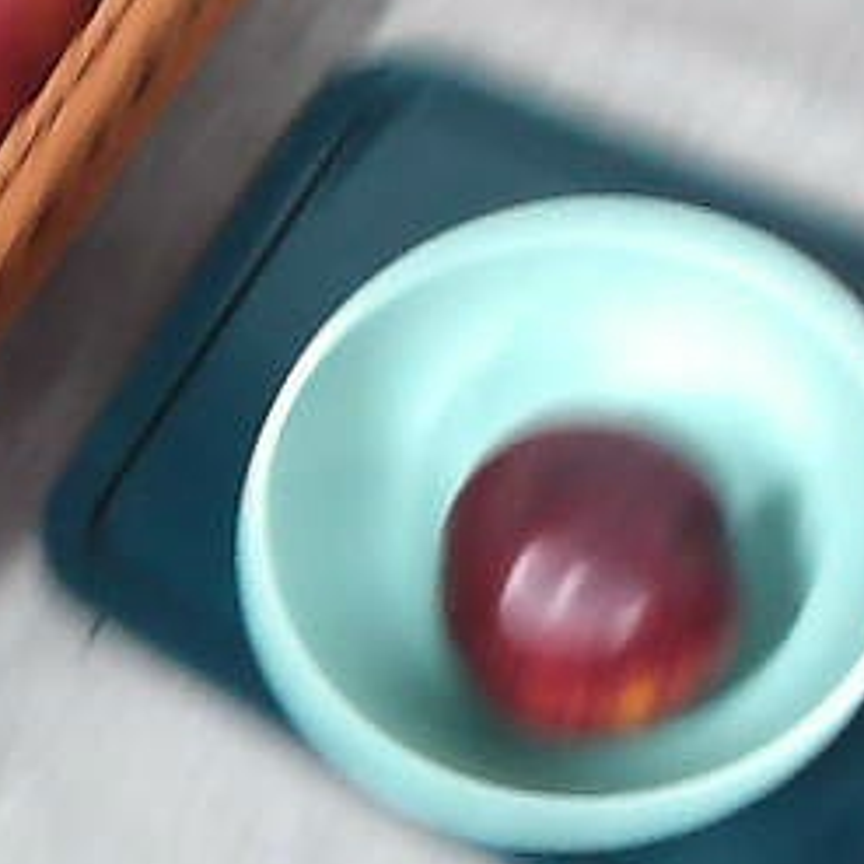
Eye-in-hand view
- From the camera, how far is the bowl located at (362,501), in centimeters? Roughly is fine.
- 32 cm.
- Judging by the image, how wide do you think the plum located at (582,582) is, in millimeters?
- 53 mm.
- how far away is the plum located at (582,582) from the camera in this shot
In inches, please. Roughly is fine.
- 11 in.
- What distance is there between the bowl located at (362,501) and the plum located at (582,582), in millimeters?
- 58 mm.
